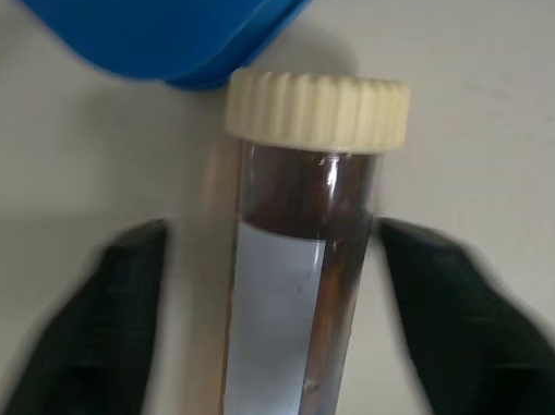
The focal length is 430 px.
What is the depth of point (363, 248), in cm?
9.3
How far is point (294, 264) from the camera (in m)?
0.085
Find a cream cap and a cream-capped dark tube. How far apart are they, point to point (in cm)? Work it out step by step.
Cream cap: at (280, 109), depth ~ 7.7 cm
Cream-capped dark tube: at (312, 133), depth ~ 7.7 cm
Offset in the image plane ~ 0.7 cm
Depth offset = 7.7 - 7.7 = 0.0 cm
Straight-line distance = sqrt(offset in the image plane**2 + depth offset**2) = sqrt(0.7**2 + 0.0**2) = 0.7 cm
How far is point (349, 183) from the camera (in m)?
0.083
